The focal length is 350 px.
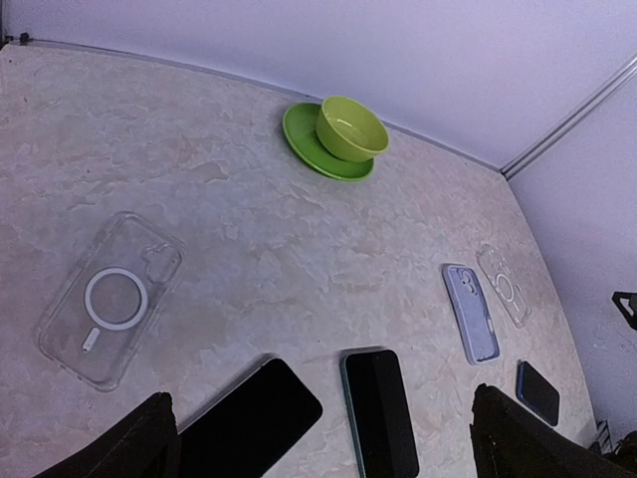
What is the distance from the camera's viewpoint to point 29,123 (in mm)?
280

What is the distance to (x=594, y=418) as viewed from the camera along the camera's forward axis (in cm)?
55.0

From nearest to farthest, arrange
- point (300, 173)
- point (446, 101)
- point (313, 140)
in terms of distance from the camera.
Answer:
point (300, 173) < point (313, 140) < point (446, 101)

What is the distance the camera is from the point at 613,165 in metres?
0.644

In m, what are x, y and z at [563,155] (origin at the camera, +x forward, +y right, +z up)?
(0.770, 0.656, 0.225)

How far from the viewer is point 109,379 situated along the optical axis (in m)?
0.225

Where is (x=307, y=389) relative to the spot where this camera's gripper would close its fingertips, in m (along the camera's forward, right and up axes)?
(0.201, -0.013, -0.083)

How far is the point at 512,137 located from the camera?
0.784 metres

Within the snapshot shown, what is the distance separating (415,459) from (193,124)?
0.458m

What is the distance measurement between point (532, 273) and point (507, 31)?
0.501m

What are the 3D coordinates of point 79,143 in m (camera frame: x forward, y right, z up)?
(0.305, -0.256, 0.102)

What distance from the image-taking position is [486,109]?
680 millimetres

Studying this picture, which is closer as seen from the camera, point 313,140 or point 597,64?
point 313,140

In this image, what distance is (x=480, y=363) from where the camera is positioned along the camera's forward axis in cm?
43.9

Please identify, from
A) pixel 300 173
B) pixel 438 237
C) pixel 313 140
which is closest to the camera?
pixel 300 173

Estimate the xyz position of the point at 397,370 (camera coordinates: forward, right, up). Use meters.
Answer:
(0.355, 0.084, -0.141)

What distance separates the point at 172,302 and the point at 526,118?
2.764 ft

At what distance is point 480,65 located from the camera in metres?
0.572

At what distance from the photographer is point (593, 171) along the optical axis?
2.278ft

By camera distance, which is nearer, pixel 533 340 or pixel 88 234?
pixel 88 234

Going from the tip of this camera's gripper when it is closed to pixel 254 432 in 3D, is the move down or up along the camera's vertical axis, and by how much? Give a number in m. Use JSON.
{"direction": "down", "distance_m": 0.106}

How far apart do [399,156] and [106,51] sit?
508 mm

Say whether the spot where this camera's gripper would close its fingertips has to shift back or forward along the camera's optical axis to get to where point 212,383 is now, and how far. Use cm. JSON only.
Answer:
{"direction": "forward", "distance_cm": 17.2}

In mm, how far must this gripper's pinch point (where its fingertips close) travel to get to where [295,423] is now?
209

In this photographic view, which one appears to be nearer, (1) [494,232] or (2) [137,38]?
(2) [137,38]

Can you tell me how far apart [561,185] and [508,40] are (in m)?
0.449

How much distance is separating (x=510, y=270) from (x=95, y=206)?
0.676 m
